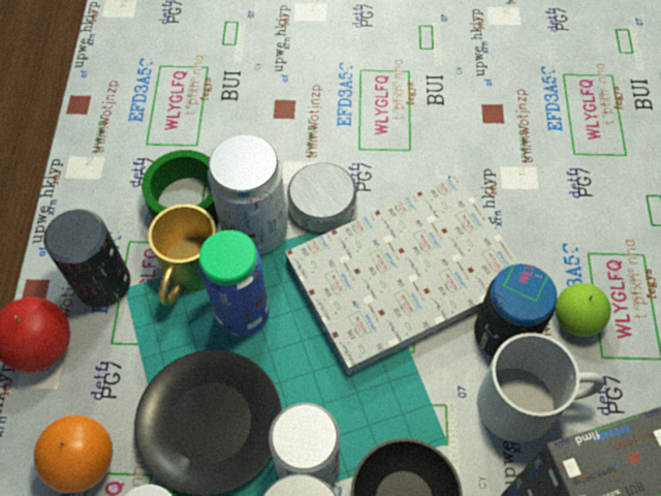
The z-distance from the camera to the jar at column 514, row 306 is 0.803 metres.
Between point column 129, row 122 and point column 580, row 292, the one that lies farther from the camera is point column 129, row 122.
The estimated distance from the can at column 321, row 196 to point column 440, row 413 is 0.291 metres.
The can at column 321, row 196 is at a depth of 0.958 metres.
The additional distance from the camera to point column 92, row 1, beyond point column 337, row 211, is 0.215 metres.
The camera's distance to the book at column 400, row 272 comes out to 0.918 metres.
